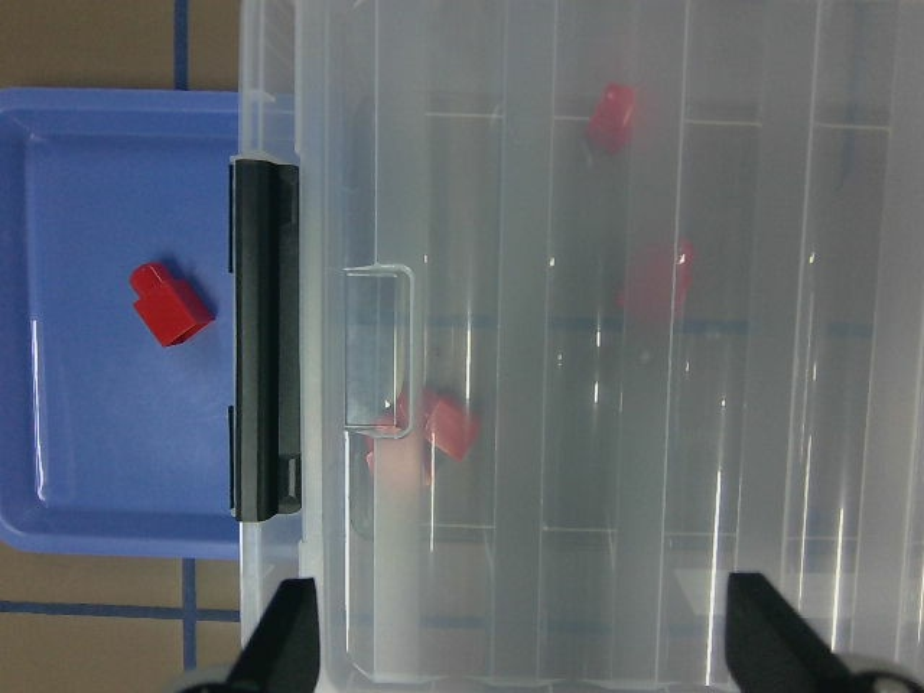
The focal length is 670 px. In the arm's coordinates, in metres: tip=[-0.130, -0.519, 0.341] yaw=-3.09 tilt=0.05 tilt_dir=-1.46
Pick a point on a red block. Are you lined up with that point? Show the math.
Red block: at (175, 314)
Spot straight below the gripper: (488, 401)
Offset right in the picture ≈ -0.211 m
Offset up in the picture ≈ 0.068 m
Picture right, in the arm's axes = (cos(yaw), sin(yaw)) = (cos(-3.09), sin(-3.09)) = (-0.999, -0.052)
Picture up, in the arm's axes = (-sin(yaw), cos(yaw)) = (0.052, -0.999)
Move = offset right × picture right + offset up × picture up = -0.211 × (-0.999, -0.052) + 0.068 × (0.052, -0.999) = (0.214, -0.057) m
New position = tip + move = (-0.130, -0.519) + (0.214, -0.057) = (0.084, -0.576) m
Distance to move = √(0.214² + (-0.057)²) = 0.221 m
Lined up (within 0.02 m)? 0.221 ≥ 0.02, so no
